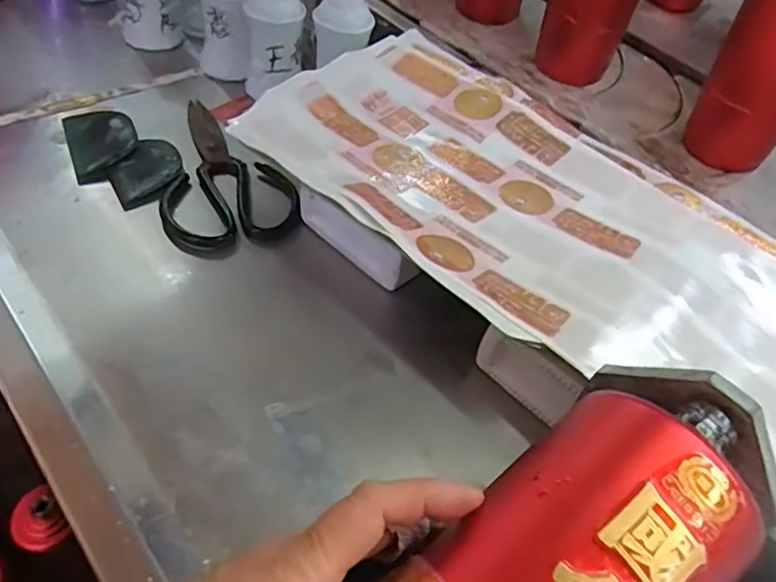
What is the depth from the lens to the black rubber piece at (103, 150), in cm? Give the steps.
Edges: (88, 112), (105, 180)
Real span across the line of sight ≈ 5.8 cm
Span in the image = sqrt((105 - 88)^2 + (180 - 112)^2) = 70 px
Focal length ≈ 600 px
Depth = focal length * real span / span in the image = 600 * 5.8 / 70 = 49.7 cm
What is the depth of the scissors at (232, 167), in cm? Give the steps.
Edges: (198, 100), (198, 253)
Real span across the line of sight ≈ 13.0 cm
Span in the image = 253 - 100 = 153 px
Depth = focal length * real span / span in the image = 600 * 13.0 / 153 = 51.0 cm
